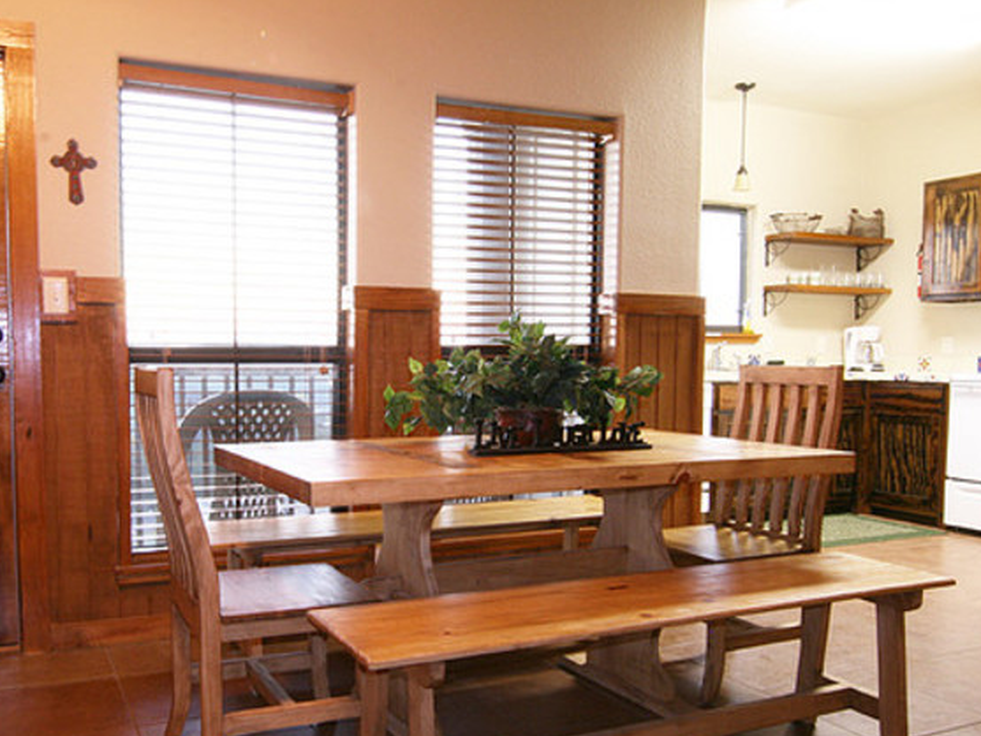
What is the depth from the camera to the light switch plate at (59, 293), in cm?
325.0
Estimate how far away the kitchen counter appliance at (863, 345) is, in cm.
681.6
